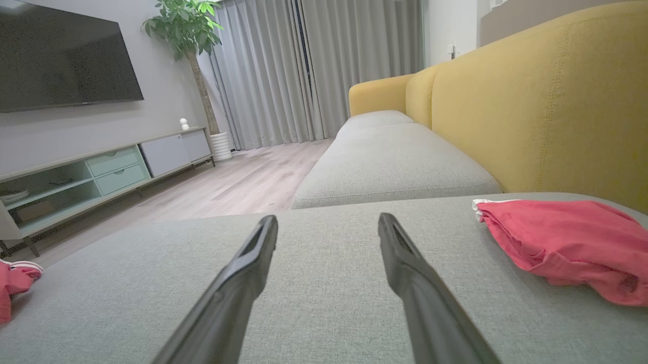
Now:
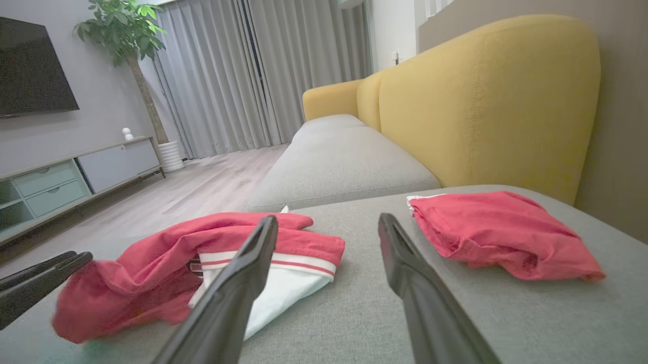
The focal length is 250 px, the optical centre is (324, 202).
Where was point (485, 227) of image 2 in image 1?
[574, 240]
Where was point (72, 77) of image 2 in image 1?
[138, 70]
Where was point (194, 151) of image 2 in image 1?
[241, 142]
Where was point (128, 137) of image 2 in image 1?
[185, 127]
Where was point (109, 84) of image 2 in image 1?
[170, 77]
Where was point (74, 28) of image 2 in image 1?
[142, 24]
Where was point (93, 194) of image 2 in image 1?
[152, 177]
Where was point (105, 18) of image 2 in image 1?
[169, 15]
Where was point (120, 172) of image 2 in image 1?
[176, 159]
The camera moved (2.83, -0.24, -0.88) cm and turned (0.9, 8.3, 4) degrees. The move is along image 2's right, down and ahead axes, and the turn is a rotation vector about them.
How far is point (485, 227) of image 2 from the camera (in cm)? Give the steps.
Match in image 1: (574, 240)
Lens distortion: too large to triangulate
Depth by eye ~ 25.3 cm
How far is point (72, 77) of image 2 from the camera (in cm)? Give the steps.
Match in image 1: (138, 70)
Lens distortion: too large to triangulate
Depth by eye ~ 223.9 cm
